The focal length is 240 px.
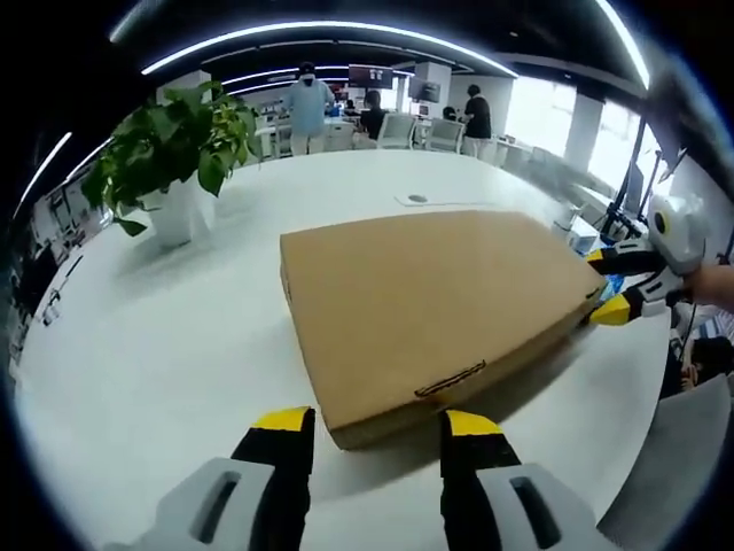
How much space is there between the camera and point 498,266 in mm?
167

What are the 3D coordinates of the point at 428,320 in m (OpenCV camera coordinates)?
(0.026, 0.011, 0.125)

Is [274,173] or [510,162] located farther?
[510,162]

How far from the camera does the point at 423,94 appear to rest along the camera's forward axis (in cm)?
248.1

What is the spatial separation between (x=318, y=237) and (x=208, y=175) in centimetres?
24.5

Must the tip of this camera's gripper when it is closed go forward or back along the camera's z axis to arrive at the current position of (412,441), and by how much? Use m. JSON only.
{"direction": "forward", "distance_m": 0.037}

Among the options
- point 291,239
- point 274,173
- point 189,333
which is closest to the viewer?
point 291,239

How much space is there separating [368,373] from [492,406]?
146 millimetres

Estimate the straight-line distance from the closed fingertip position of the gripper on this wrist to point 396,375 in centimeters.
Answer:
3.1

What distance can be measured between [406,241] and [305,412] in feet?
0.439

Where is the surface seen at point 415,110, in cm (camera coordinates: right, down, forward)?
(54.1, -275.8, 270.1)

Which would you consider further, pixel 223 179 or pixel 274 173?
pixel 274 173

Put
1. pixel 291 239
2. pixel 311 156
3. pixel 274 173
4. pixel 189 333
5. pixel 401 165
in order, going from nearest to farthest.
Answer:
1. pixel 291 239
2. pixel 189 333
3. pixel 274 173
4. pixel 401 165
5. pixel 311 156

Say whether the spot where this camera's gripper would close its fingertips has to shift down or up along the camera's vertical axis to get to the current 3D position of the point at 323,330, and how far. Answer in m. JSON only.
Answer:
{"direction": "up", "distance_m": 0.036}

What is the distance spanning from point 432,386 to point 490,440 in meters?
0.035

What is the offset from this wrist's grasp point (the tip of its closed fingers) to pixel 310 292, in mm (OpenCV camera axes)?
(-36, -55, 10)

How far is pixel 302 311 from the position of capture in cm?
12.4

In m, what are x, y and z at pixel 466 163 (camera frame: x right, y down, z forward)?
(0.371, -0.578, 0.859)

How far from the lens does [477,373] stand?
0.353 ft

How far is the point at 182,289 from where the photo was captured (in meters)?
0.259

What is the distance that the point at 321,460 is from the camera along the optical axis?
0.147 meters

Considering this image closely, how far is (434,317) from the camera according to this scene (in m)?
0.127

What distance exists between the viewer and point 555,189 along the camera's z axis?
2121mm

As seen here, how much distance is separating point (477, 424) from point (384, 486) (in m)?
0.099

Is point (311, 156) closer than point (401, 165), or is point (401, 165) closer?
point (401, 165)

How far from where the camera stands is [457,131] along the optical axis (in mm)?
2463

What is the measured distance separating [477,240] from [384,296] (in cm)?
10.9
